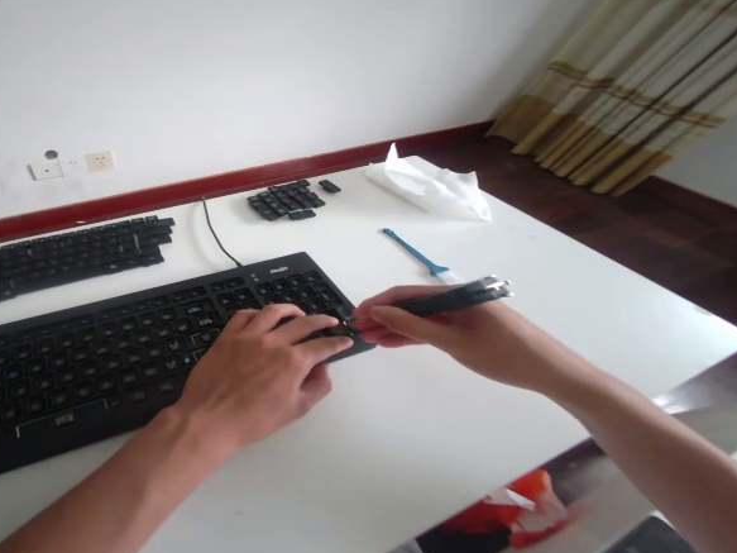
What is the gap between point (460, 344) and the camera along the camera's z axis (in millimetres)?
339

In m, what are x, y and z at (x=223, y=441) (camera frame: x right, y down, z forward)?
(-0.095, 0.147, 0.274)

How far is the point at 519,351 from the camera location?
1.088 ft

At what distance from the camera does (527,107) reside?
2251 mm

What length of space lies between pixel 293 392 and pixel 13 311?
0.277 meters

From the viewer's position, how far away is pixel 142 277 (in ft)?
1.212

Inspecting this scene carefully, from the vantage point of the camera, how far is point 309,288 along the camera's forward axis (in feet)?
1.411

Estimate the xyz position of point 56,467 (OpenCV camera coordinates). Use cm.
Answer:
(-21.4, 18.7, 25.2)

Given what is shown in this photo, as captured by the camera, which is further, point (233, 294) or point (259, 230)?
point (259, 230)

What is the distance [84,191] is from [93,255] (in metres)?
1.104

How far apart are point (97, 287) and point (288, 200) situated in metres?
0.296

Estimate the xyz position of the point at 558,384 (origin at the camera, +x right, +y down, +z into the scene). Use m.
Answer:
(0.107, 0.084, 0.331)

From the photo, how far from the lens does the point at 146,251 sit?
401mm

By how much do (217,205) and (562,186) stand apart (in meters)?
1.995

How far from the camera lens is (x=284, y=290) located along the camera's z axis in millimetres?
417

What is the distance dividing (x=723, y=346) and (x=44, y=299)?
0.666 m

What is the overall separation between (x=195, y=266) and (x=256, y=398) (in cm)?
19.7

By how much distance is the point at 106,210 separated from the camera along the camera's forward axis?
1107 millimetres

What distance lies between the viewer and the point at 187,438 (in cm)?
26.1
